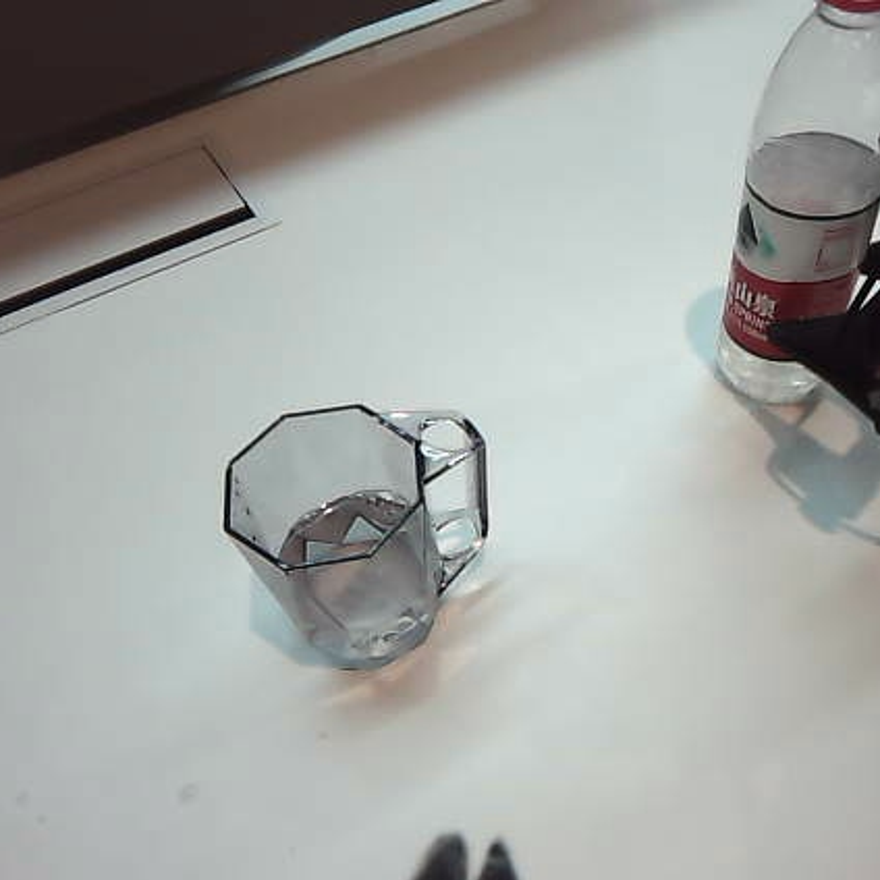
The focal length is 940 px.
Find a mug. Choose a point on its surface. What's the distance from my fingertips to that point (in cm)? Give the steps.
Where the fingertips would meet: pixel (473, 878), depth ~ 9.5 cm
Mug: pixel (355, 507), depth ~ 44.6 cm
Ahead = object depth - fingertip depth = 44.6 - 9.5 = 35.1 cm
Right of the fingertips ~ -9.0 cm
Down from the fingertips ~ -3.5 cm
Straight-line distance = sqrt(ahead**2 + right**2 + down**2) = sqrt(35.1**2 + (-9.0)**2 + (-3.5)**2) = 36.4 cm
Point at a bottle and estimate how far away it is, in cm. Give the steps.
Location: (812, 187)
Edge pixels: (746, 183), (876, 211)
Apparent size = sqrt((876 - 746)**2 + (211 - 183)**2) = 133 px
True size ~ 6.0 cm
Depth = focal length * true size / apparent size = 940 * 6.0 / 133 = 42.4 cm
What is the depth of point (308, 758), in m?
0.418
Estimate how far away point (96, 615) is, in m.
0.462
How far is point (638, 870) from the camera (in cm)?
38.7
